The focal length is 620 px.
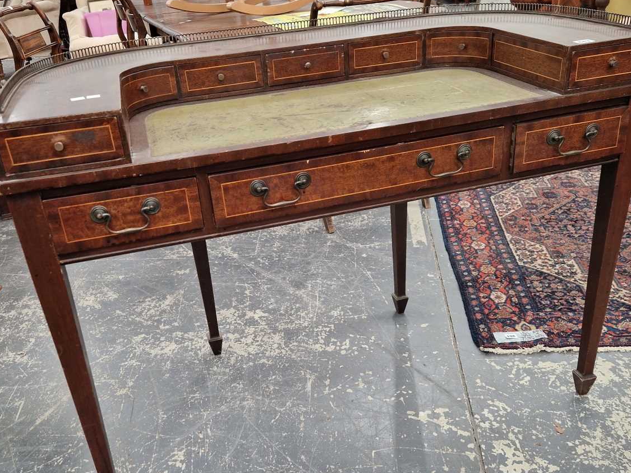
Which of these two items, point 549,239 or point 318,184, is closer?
point 318,184

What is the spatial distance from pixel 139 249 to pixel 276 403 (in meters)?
0.91

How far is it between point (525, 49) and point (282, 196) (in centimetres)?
80

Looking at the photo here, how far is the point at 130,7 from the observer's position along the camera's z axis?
12.3 feet

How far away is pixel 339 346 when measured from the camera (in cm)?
233

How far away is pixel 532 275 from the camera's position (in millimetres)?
2713

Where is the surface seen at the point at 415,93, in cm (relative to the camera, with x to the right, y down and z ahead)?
(27, -38, 166)

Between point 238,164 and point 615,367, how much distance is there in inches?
60.3

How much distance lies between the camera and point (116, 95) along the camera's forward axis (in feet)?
4.47

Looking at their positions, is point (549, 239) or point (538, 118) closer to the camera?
point (538, 118)

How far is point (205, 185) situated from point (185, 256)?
5.90 feet

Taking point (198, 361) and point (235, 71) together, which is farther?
point (198, 361)

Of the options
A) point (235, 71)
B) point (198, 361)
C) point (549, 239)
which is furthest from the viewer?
point (549, 239)

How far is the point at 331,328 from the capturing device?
95.6 inches

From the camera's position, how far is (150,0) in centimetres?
458

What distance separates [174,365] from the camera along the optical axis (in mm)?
2267

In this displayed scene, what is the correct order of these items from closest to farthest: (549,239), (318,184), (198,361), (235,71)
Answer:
(318,184), (235,71), (198,361), (549,239)

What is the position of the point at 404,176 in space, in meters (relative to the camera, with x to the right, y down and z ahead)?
(0.21, -0.14, 1.49)

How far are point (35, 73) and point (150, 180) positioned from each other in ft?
2.04

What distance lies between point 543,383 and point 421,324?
518 mm

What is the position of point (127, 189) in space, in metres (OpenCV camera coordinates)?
(-0.39, -0.10, 1.29)

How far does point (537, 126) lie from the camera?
155 cm

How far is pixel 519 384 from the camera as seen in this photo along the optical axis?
6.77 ft
